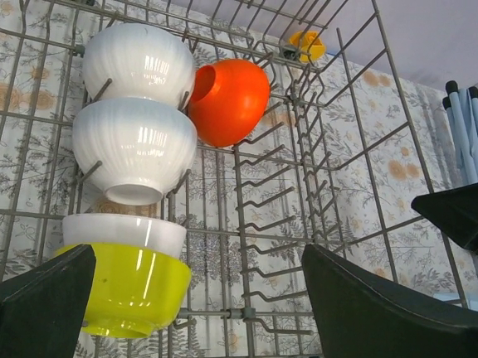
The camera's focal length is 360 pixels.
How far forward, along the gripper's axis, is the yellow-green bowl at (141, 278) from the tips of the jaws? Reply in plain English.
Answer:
That'd be 41 mm.
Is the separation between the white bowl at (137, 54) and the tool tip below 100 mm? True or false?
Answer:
false
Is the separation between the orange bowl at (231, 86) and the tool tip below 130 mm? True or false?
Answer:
false
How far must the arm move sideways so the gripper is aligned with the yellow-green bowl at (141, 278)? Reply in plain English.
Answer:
Maybe 44 mm to the left.
